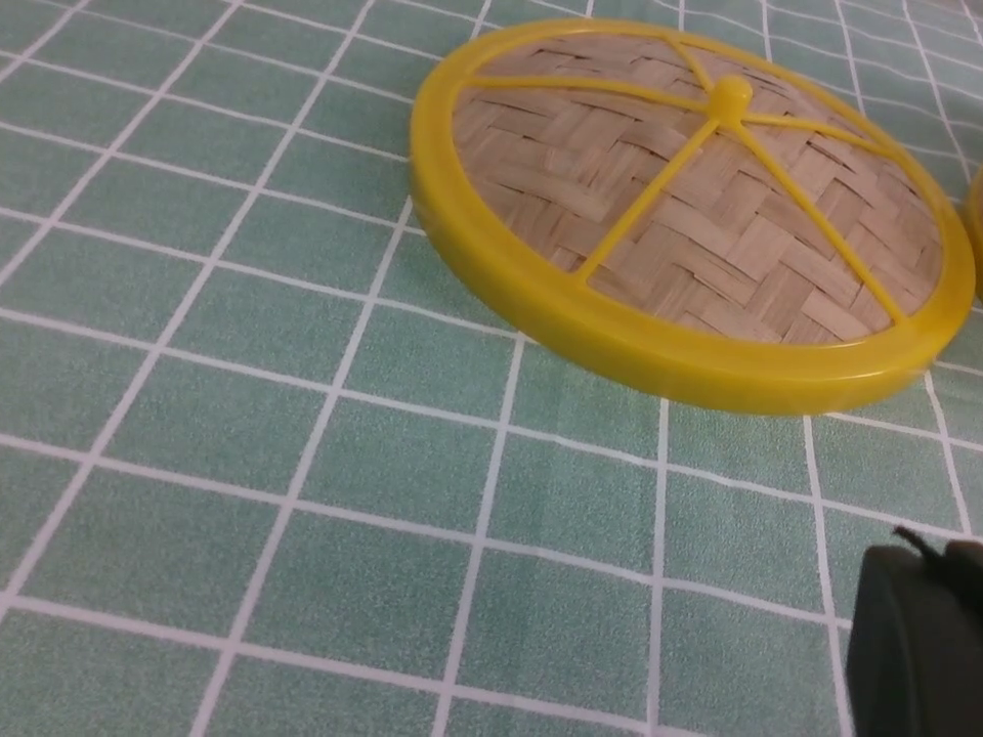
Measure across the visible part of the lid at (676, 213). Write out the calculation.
Actual span: about 20.7 cm
Opposite edges: (417, 103), (952, 332)
Span in the image = sqrt((952 - 417)^2 + (332 - 103)^2) = 582 px
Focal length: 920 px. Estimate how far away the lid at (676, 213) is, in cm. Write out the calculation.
Distance = focal length * actual span / span in the image = 920 * 20.7 / 582 = 32.7 cm
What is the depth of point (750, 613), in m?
0.24
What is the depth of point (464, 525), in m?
0.24
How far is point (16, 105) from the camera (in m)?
0.30
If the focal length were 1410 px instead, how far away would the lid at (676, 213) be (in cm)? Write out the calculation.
Distance = focal length * actual span / span in the image = 1410 * 20.7 / 582 = 50.1 cm
